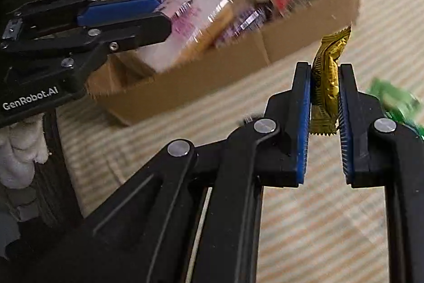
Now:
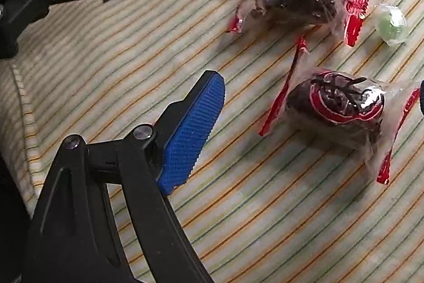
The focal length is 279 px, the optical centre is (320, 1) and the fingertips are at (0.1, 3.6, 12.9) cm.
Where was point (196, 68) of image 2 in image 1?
[371, 231]
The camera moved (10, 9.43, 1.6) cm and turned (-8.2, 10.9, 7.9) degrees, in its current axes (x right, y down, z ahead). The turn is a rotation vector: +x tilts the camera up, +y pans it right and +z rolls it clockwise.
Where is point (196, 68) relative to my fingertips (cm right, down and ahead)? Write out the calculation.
Match in image 1: (371, 231)
Lens distortion: too large to triangulate
Estimated depth ≈ 15.1 cm
Right of the camera ≈ -7.4 cm
Down from the camera ≈ 4.0 cm
From the fingertips = (right, down, depth) - fingertips = (-7.4, 4.0, 15.1) - (0.1, 3.6, 12.9) = (-7.5, 0.4, 2.2) cm
Would closing now pinch that exact spot? no
